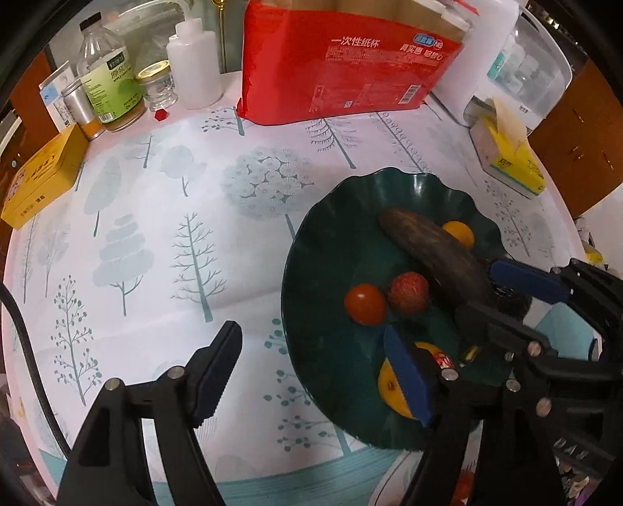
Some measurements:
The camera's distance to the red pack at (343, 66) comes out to 173mm.
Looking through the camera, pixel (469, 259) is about 146mm away.
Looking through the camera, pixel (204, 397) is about 68mm away.
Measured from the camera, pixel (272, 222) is 197mm away.
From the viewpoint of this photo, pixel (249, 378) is 154mm away.
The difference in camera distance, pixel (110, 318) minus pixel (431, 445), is 104mm.
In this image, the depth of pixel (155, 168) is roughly 203mm.
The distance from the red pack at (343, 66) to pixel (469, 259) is 208mm.
